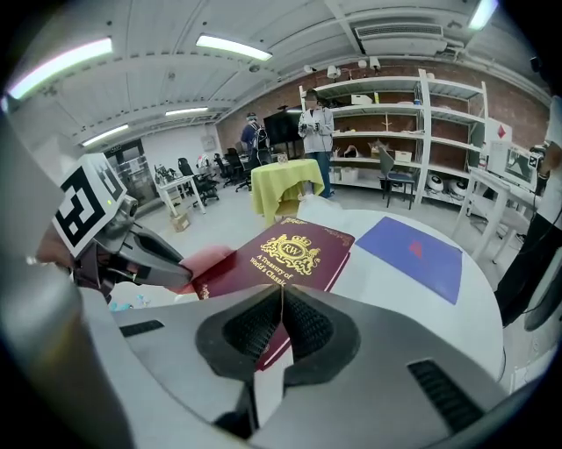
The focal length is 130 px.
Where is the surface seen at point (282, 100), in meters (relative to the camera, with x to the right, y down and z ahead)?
(-0.001, -2.929, 2.617)

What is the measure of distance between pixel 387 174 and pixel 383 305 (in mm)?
1853

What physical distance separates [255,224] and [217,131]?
5.381 metres

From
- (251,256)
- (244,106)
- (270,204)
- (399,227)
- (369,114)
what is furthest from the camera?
(244,106)

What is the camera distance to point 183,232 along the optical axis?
179.2cm

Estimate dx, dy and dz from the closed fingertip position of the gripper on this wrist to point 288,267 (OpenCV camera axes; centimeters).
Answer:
(1.5, 1.1, 6.5)

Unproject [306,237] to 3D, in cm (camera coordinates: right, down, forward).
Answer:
(4.0, 3.0, 21.9)

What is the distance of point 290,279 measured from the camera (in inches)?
6.11

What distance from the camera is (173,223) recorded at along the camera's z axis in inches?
68.99

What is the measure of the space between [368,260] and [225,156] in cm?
361.6

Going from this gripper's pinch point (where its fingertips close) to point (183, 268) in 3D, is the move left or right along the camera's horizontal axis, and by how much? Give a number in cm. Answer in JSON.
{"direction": "left", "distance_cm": 12.0}

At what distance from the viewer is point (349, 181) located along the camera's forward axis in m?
2.126

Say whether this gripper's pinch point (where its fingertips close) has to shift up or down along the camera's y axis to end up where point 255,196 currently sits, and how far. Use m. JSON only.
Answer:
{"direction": "up", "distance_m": 0.252}

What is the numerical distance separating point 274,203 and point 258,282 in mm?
930

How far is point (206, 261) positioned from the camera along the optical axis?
17.3cm

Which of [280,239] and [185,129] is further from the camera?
[185,129]

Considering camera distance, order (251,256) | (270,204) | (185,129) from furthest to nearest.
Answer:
(185,129) → (270,204) → (251,256)

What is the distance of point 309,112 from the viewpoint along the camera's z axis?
146.5cm

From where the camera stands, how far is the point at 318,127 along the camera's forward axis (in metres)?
1.433

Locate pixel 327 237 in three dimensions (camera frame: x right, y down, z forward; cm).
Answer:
(7.3, 2.9, 20.9)

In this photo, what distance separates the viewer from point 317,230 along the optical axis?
0.752ft

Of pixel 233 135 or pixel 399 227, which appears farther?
pixel 233 135

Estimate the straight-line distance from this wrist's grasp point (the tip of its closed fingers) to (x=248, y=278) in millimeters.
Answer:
74

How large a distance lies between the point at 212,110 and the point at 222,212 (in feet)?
13.500

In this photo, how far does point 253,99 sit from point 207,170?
243.8 centimetres

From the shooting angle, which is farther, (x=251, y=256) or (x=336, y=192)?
(x=336, y=192)

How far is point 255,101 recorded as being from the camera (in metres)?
3.050
